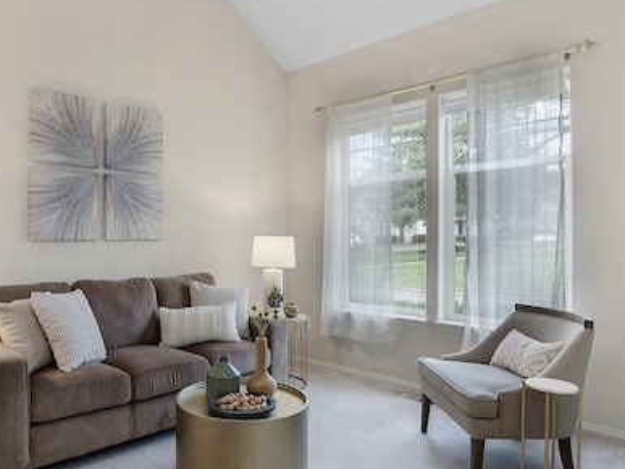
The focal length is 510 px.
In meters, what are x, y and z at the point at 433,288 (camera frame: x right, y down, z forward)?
(0.94, 0.43, 4.27)

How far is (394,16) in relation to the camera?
429cm

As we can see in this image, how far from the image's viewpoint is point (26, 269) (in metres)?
3.16

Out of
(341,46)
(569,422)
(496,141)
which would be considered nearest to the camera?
(569,422)

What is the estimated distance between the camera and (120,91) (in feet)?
12.2

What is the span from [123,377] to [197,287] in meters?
1.17

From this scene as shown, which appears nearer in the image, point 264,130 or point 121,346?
point 121,346

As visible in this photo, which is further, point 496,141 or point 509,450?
point 496,141

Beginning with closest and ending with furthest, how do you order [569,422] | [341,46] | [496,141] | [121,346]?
[569,422] < [121,346] < [496,141] < [341,46]

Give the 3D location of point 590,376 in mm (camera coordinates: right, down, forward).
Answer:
(1736, 905, 3559)

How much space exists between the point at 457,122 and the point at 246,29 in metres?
2.11

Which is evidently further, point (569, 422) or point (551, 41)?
point (551, 41)

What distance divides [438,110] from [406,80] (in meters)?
0.39

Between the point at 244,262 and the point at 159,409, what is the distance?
2.05 metres

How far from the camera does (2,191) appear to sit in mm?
3057

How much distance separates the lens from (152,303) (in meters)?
3.51

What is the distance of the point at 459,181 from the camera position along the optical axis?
13.8ft

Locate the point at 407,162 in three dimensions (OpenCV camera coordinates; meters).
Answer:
(0.76, -0.59, 4.42)

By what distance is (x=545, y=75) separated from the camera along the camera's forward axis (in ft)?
12.0

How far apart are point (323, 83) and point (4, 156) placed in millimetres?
2930

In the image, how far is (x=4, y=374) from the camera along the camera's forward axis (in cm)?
220

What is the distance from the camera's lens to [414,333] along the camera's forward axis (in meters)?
4.34

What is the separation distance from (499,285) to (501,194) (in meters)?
0.63
